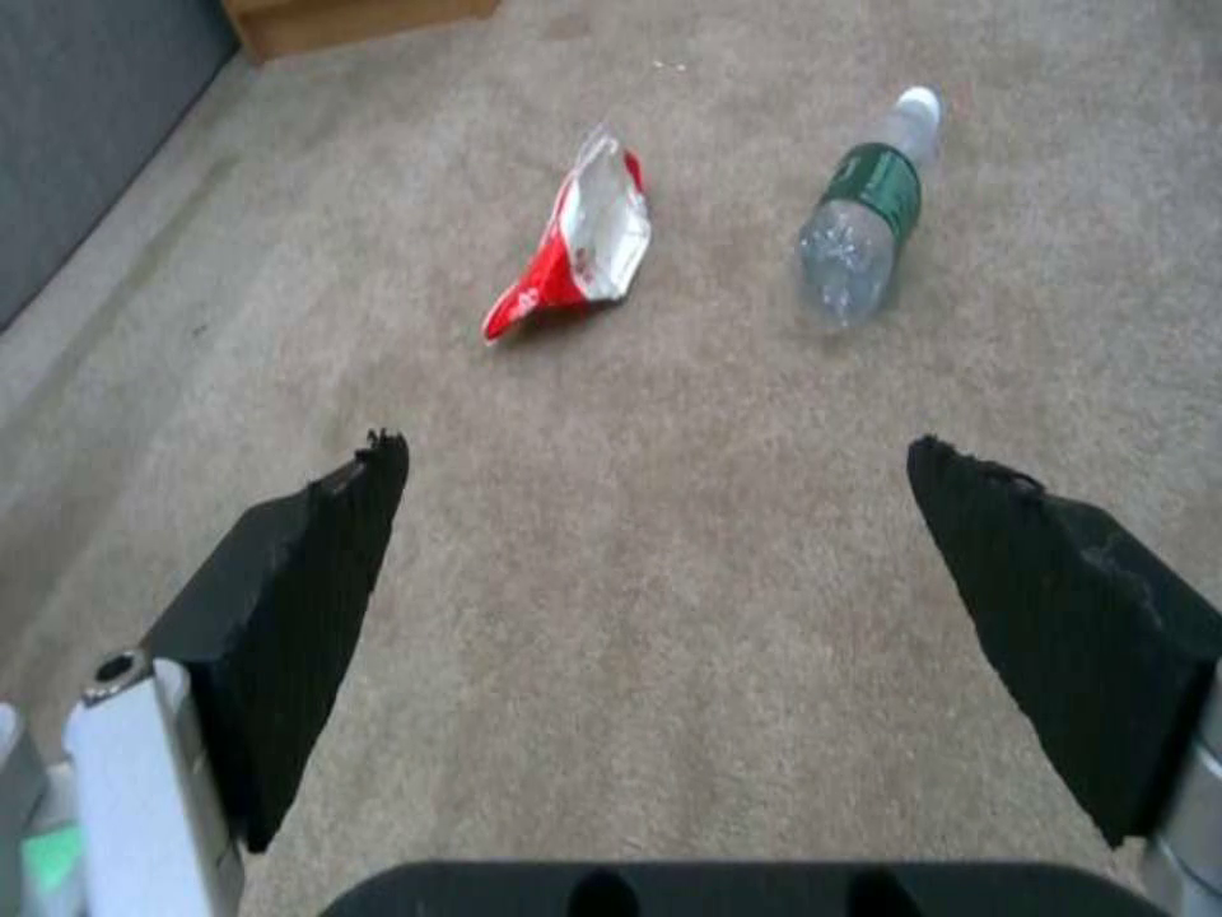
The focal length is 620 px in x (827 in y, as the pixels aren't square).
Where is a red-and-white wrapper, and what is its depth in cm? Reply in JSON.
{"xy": [596, 237], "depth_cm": 44.0}
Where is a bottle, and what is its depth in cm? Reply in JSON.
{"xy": [867, 212], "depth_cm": 35.7}
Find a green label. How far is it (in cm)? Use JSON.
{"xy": [876, 176], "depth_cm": 36.8}
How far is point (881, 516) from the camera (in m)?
0.329
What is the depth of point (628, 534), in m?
0.361
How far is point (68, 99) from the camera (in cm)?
73.0
